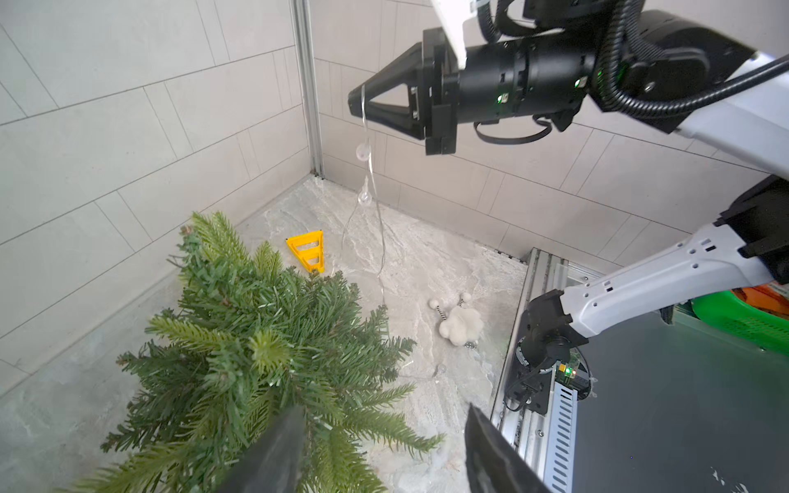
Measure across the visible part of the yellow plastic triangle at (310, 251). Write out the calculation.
Actual size ≈ 7.2 cm
Endpoints: (292, 253), (323, 251)
Apparent size = √((323 − 292)² + (253 − 251)²) = 31 px
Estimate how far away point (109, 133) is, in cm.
46.9
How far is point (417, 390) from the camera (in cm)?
49.0
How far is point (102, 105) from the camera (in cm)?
44.8
